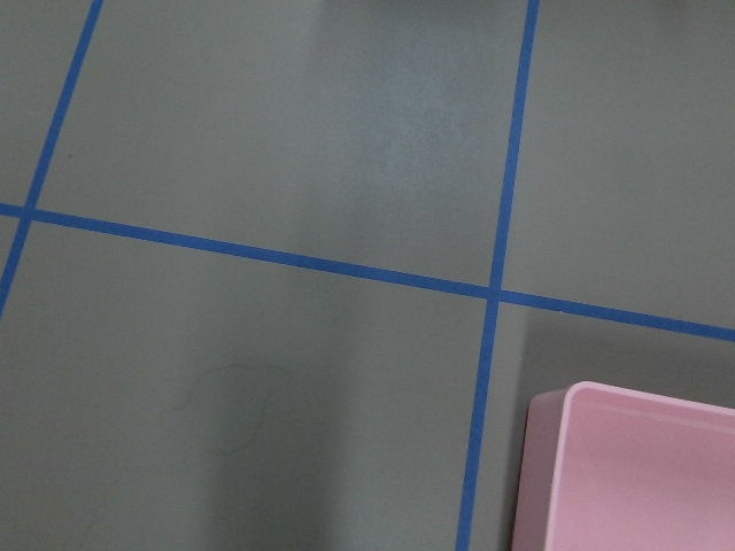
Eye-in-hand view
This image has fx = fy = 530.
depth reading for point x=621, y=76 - 48.1 cm
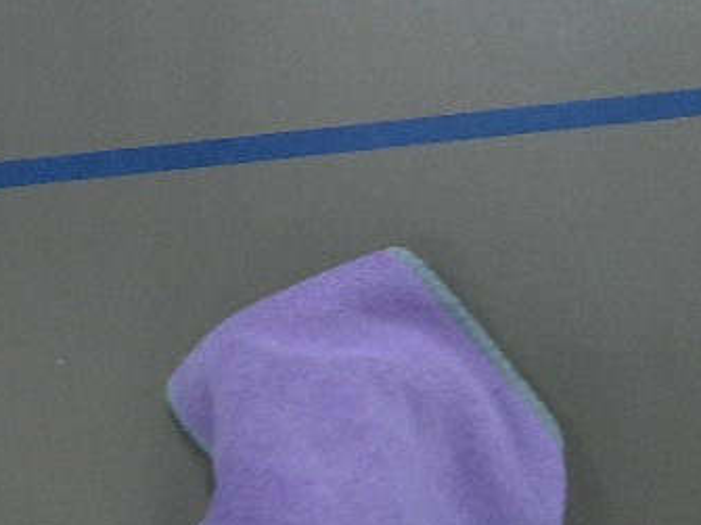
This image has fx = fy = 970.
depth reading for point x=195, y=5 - 36.3 cm
